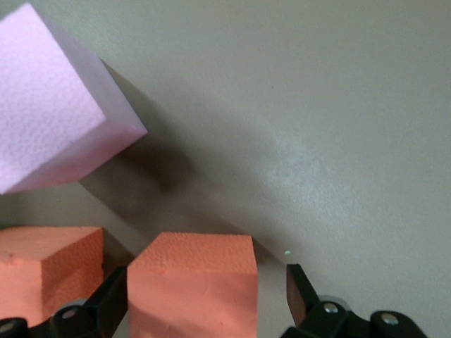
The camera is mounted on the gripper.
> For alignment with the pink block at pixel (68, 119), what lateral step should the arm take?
left by 5.9 centimeters
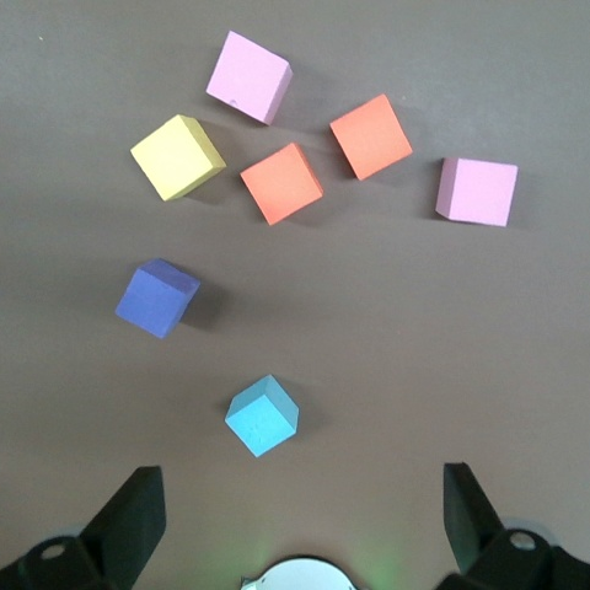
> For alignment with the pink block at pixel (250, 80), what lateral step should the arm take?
left by 6.7 centimeters
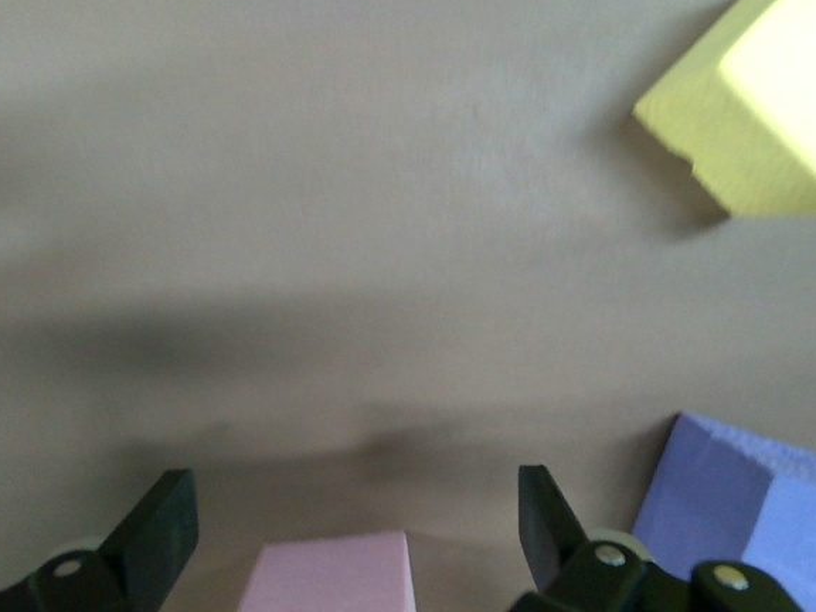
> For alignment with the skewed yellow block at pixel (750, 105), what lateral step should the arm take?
right by 11.2 centimeters
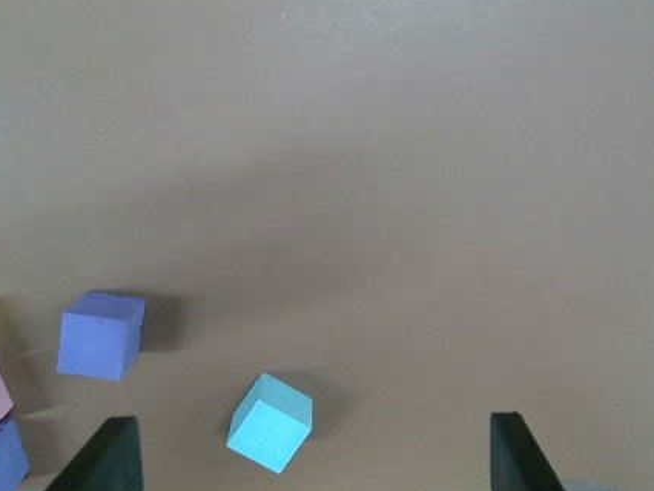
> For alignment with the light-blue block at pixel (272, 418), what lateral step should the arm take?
left by 6.6 centimeters
